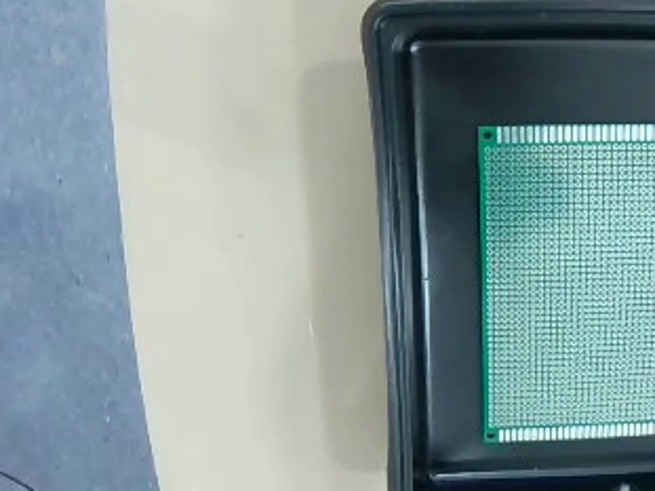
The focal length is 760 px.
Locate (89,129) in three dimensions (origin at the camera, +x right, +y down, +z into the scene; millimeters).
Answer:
(-384, -187, 1170)

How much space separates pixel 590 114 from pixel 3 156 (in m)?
1.166

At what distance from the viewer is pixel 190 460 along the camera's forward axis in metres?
0.299

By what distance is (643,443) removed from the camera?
0.266m

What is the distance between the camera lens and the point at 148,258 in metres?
0.273

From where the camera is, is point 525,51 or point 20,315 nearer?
point 525,51

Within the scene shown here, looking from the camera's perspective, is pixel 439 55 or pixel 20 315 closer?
pixel 439 55

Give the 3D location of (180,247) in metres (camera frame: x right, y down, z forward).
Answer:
(-0.053, 0.000, 0.270)

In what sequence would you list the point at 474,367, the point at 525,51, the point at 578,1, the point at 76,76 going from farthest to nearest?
1. the point at 76,76
2. the point at 474,367
3. the point at 525,51
4. the point at 578,1

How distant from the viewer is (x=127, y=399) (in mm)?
1327

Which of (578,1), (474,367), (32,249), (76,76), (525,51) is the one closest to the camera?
(578,1)

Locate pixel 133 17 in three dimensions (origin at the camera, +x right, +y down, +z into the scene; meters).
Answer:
(-0.067, -0.078, 0.247)

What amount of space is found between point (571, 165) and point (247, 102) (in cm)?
11.0

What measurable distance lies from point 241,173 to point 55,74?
1009 mm

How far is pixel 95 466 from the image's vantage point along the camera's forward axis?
4.564 ft

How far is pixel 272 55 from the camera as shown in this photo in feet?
0.803

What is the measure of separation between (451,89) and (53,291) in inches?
45.99

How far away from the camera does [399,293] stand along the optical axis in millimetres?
234

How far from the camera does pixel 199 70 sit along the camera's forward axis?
250 mm

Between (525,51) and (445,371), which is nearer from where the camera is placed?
(525,51)

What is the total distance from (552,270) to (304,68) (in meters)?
0.108

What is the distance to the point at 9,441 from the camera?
55.35 inches

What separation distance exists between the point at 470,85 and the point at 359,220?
0.059 m
